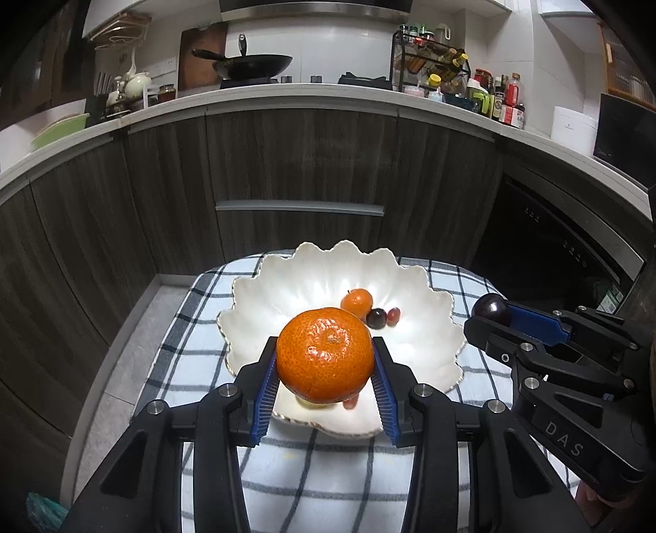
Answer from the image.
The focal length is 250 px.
viewer distance to the spot at pixel (369, 228)	33.7 inches
viewer distance to the spot at pixel (470, 278)	17.2 inches
viewer distance to the spot at pixel (451, 387)	8.1 inches
viewer distance to the spot at pixel (162, 223)	32.9 inches
viewer distance to the spot at pixel (258, 222)	33.3 inches
viewer distance to the spot at pixel (198, 155)	26.8 inches
the spot at pixel (484, 272) depth from viewpoint	31.8 inches
